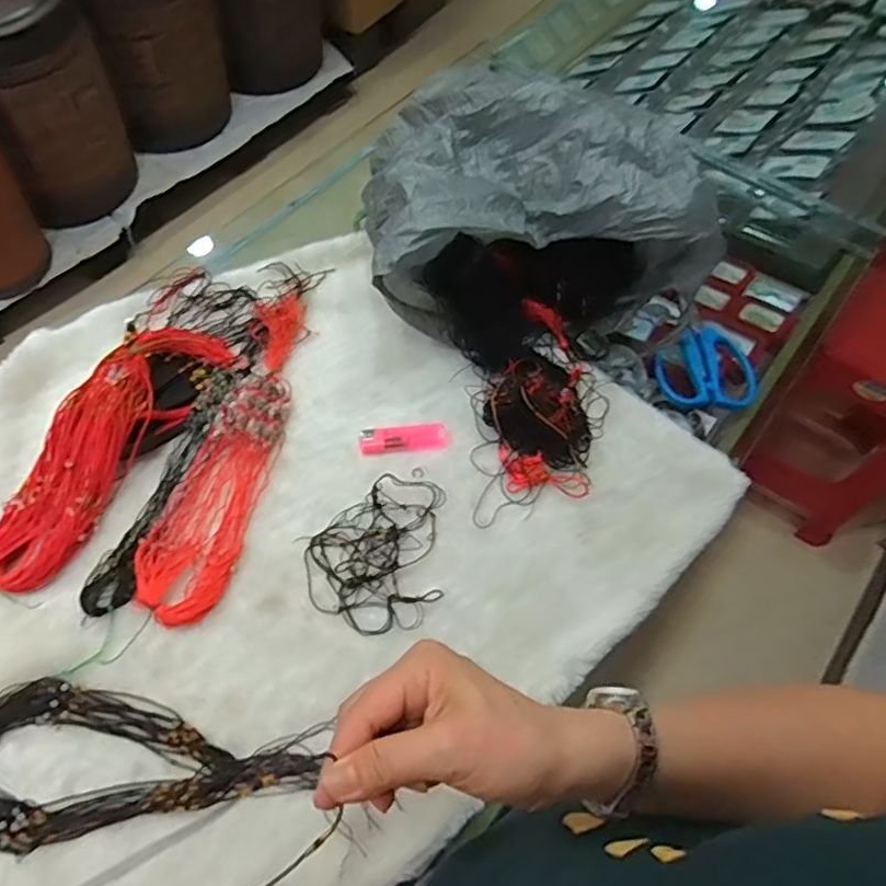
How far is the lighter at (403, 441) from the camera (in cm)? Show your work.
Opposite edges: (358, 443), (448, 435)
Physical size ≈ 8.4 cm
Size in pixels = √((448 - 358)² + (443 - 435)²) = 90 px
Focal length ≈ 650 px
Distance from the camera = focal length · physical size / size in pixels = 650 · 8.4 / 90 = 60.7 cm
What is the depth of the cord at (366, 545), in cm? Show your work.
Opposite edges: (382, 474), (382, 634)
Physical size ≈ 13.4 cm
Size in pixels = 634 - 474 = 160 px
Distance from the camera = focal length · physical size / size in pixels = 650 · 13.4 / 160 = 54.4 cm
